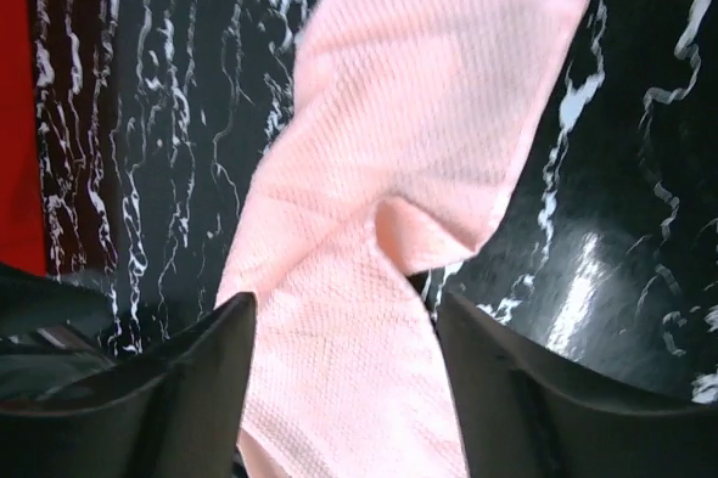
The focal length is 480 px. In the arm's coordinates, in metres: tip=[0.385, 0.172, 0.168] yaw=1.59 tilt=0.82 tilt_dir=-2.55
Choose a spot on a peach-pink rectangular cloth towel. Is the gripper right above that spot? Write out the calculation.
Peach-pink rectangular cloth towel: pixel (430, 60)
Spot straight below the gripper: (481, 228)
Gap right in the picture ~ -0.032 m
Gap up in the picture ~ 0.095 m
Picture right, in the arm's axes = (cos(yaw), sin(yaw)) = (cos(1.59), sin(1.59)) = (-0.019, 1.000)
Picture up, in the arm's axes = (-sin(yaw), cos(yaw)) = (-1.000, -0.019)
Move = gap right * picture right + gap up * picture up = -0.032 * (-0.019, 1.000) + 0.095 * (-1.000, -0.019) = (-0.094, -0.034) m
Target = tip + move = (0.385, 0.172) + (-0.094, -0.034) = (0.291, 0.138) m
Length of the move = sqrt((-0.094)**2 + (-0.034)**2) = 0.100 m
Lined up (within 0.02 m)? 0.100 >= 0.02, so no
